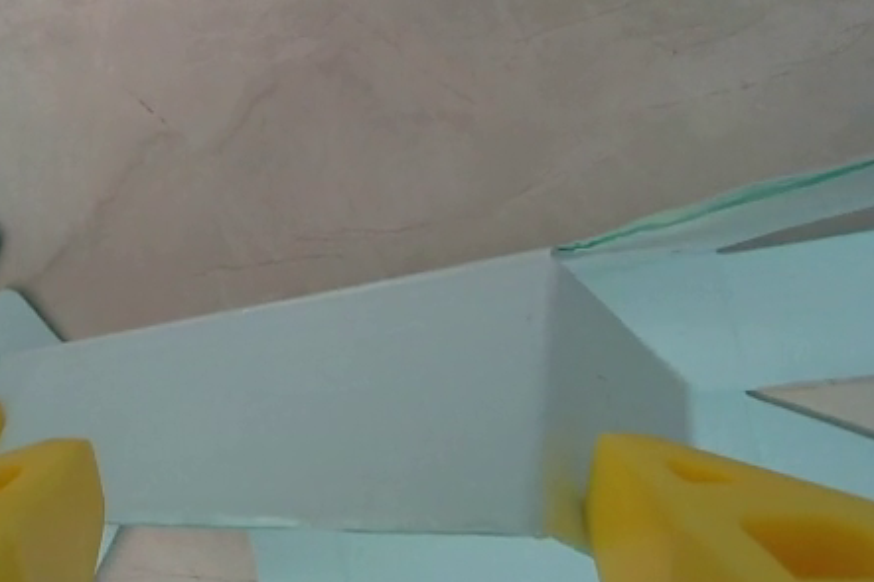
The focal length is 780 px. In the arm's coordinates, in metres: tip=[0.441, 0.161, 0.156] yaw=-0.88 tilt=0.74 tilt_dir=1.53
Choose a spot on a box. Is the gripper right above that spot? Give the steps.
Box: pixel (298, 419)
Where the gripper would land: (385, 452)
Gap right in the image: about -0.018 m
Gap up in the image: about 0.000 m
Image right, in the arm's axes = (cos(yaw), sin(yaw)) = (cos(-0.88), sin(-0.88)) = (0.637, -0.771)
Image up, in the arm's axes = (-sin(yaw), cos(yaw)) = (0.771, 0.637)
Move = gap right * image right + gap up * image up = -0.018 * (0.637, -0.771) + 0.000 * (0.771, 0.637) = (-0.011, 0.014) m
Goal = tip + move = (0.441, 0.161) + (-0.011, 0.014) = (0.430, 0.175) m
Distance to move = sqrt((-0.011)^2 + 0.014^2) = 0.018 m
Lined up (within 0.02 m)? 0.018 < 0.02, so yes
